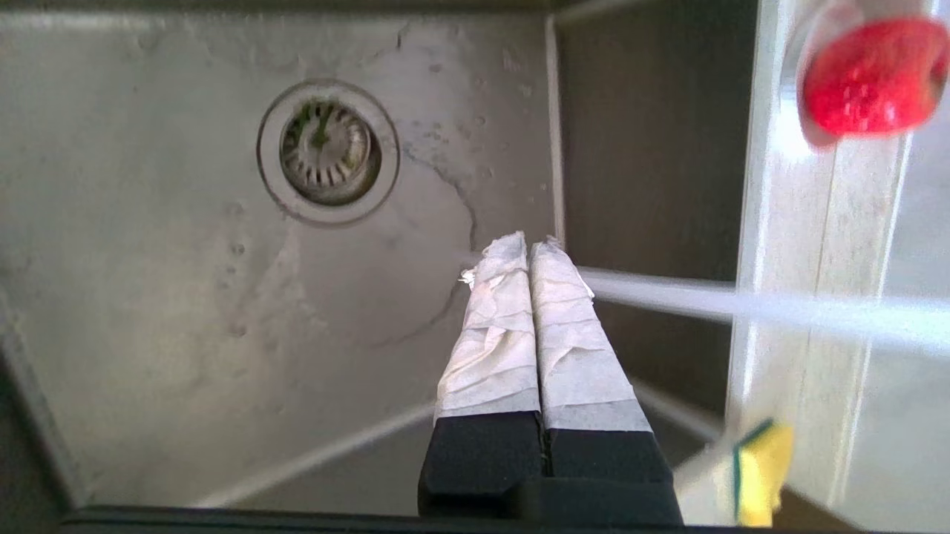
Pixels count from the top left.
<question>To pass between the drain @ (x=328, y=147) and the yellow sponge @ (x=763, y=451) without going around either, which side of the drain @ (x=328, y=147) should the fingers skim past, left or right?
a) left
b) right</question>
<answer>b) right</answer>
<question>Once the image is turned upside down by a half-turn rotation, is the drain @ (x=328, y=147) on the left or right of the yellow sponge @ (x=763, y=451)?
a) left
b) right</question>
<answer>b) right</answer>
